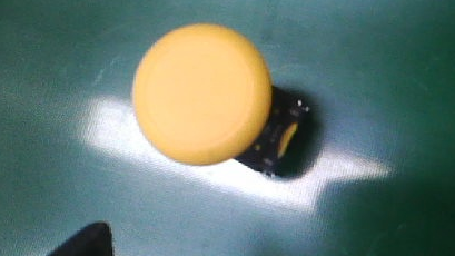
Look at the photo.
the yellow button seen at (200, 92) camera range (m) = 0.14
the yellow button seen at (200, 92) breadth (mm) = 37
